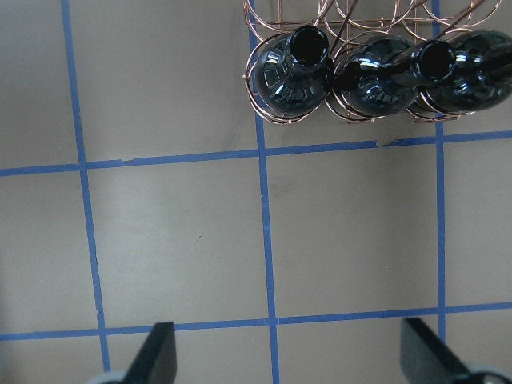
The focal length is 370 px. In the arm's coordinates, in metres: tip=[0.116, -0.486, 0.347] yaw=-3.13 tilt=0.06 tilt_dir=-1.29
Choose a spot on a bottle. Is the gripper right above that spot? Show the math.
Bottle: pixel (294, 71)
Where the gripper would land: (271, 220)
Offset right in the image ≈ 0.019 m
Offset up in the image ≈ 0.151 m
Image right, in the arm's axes = (cos(yaw), sin(yaw)) = (cos(-3.13), sin(-3.13)) = (-1.000, -0.012)
Image up, in the arm's axes = (-sin(yaw), cos(yaw)) = (0.012, -1.000)
Move = offset right × image right + offset up × image up = 0.019 × (-1.000, -0.012) + 0.151 × (0.012, -1.000) = (-0.017, -0.151) m
Target = tip + move = (0.116, -0.486) + (-0.017, -0.151) = (0.099, -0.637) m
Distance to move = √((-0.017)² + (-0.151)²) = 0.152 m
Lined up (within 0.02 m)? 0.152 ≥ 0.02, so no
